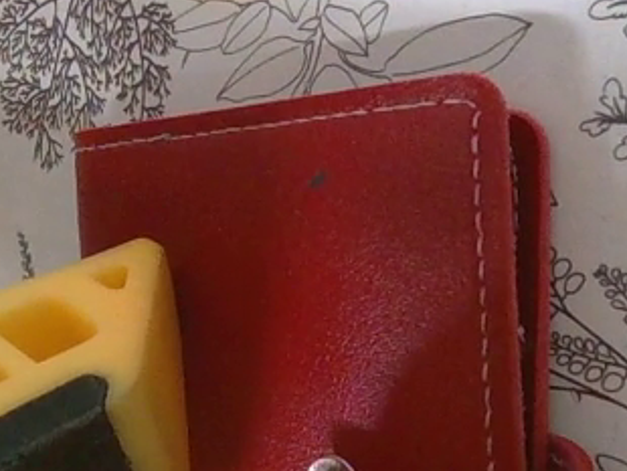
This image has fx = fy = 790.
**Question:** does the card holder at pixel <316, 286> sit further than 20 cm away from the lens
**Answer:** No.

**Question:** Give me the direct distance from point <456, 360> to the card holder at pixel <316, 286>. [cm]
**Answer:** I'd say 2 cm.

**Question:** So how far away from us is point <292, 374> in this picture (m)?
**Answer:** Close to 0.11 m.

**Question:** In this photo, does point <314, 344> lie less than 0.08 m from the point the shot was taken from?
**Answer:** No.

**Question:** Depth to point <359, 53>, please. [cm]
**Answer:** 11 cm or so.

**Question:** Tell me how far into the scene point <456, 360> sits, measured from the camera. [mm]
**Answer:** Looks like 92 mm.

